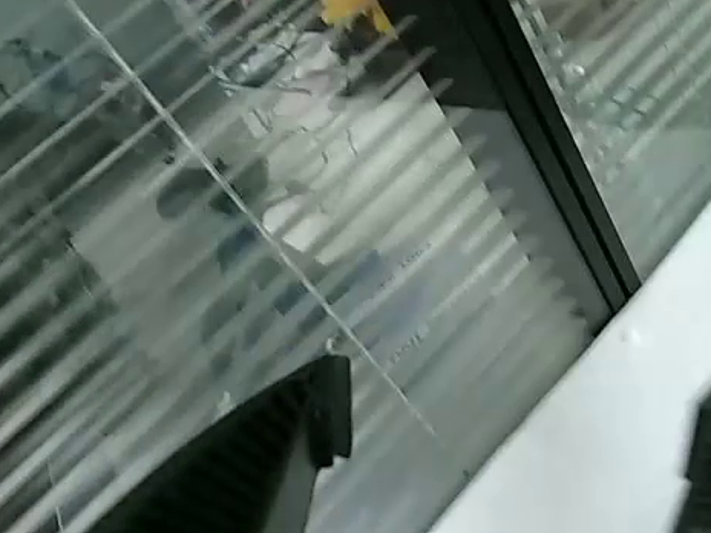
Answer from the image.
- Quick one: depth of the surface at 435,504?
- Approximately 19.4 inches.
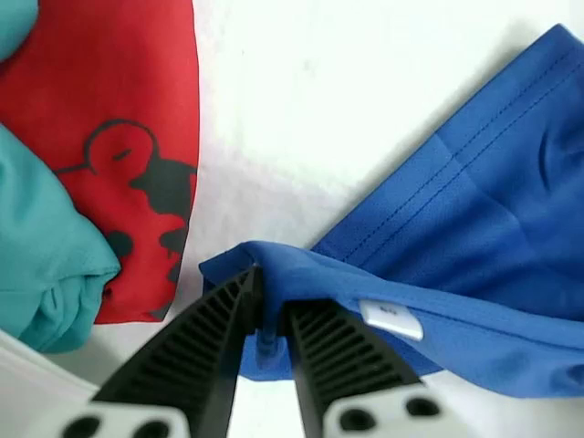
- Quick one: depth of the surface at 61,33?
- Approximately 5.8 inches.
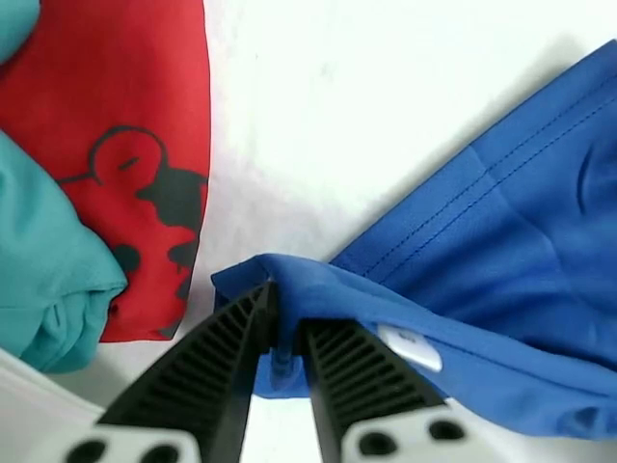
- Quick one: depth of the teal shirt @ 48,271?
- Approximately 5.1 inches.
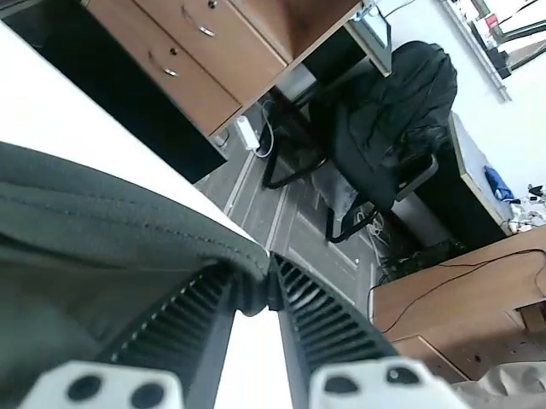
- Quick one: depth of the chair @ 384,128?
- Approximately 81.6 inches.
